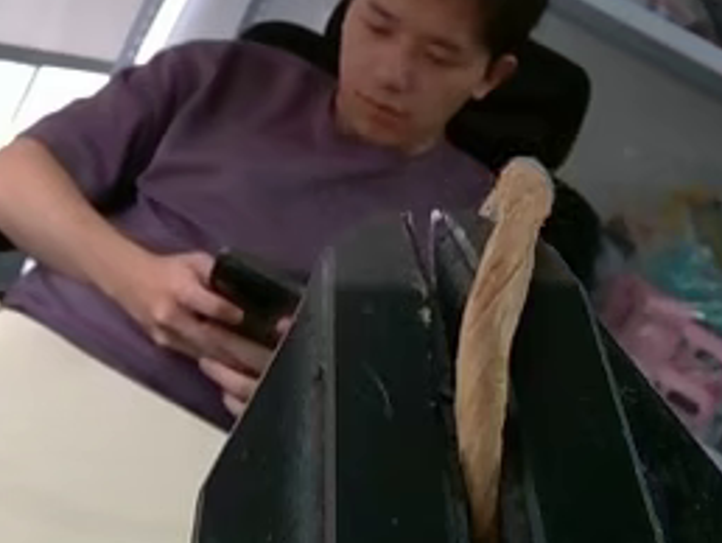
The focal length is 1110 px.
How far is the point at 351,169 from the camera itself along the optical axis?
1076 mm

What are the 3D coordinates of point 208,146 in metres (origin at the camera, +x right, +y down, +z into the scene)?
(-0.149, -0.122, 1.061)

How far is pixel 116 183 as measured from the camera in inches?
42.16

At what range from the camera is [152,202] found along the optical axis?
105.3cm

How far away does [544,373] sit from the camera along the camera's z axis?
7.1 centimetres

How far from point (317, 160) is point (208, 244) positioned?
13.5 centimetres

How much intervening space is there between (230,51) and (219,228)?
0.650 ft

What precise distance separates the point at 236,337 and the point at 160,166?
0.278 m

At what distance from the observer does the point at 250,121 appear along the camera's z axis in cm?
107.1

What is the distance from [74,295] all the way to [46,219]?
82 millimetres

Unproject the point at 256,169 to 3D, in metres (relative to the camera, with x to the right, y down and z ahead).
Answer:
(-0.101, -0.099, 1.052)

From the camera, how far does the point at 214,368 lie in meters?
0.872

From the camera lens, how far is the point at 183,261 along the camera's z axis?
0.870 m

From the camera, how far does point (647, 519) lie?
0.063 metres

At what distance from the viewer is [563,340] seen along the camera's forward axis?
74mm

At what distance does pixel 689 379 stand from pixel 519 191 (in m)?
1.530

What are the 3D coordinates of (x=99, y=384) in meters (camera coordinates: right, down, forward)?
(-0.150, 0.064, 0.630)
